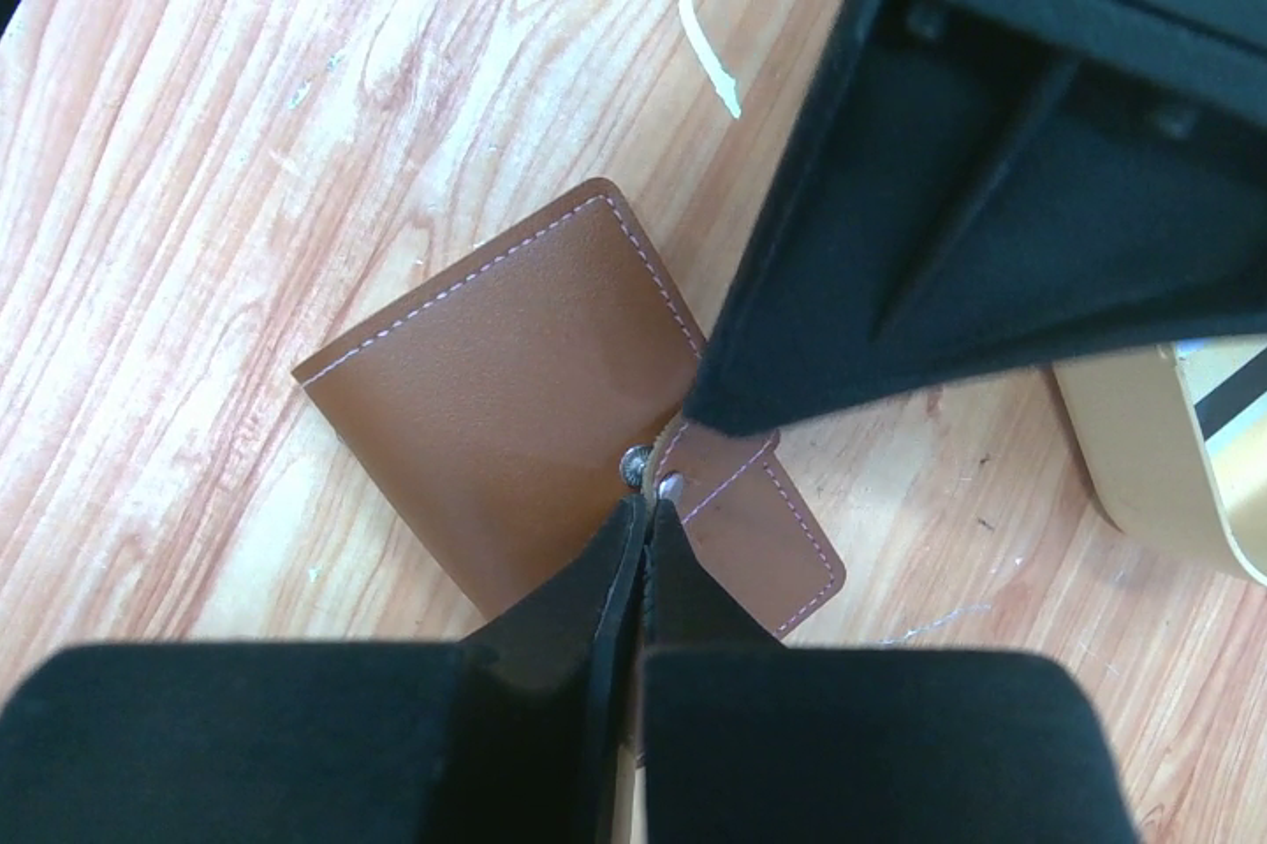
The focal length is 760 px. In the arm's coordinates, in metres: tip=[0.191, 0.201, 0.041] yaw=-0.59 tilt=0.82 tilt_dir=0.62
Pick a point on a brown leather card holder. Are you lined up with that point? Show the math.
Brown leather card holder: pixel (493, 387)
Going straight down, the gripper lands at: (606, 488)
Error right in the picture ≈ -0.029 m
Error up in the picture ≈ 0.025 m
Picture right, in the arm's axes = (cos(yaw), sin(yaw)) = (cos(-0.59), sin(-0.59)) = (0.831, -0.556)
Picture up, in the arm's axes = (-sin(yaw), cos(yaw)) = (0.556, 0.831)
Move = error right × picture right + error up × picture up = -0.029 × (0.831, -0.556) + 0.025 × (0.556, 0.831) = (-0.010, 0.037) m
Target = tip + move = (0.191, 0.201) + (-0.010, 0.037) = (0.181, 0.238) m
Length of the move = √((-0.010)² + 0.037²) = 0.038 m
Lined up (within 0.02 m)? 0.038 ≥ 0.02, so no
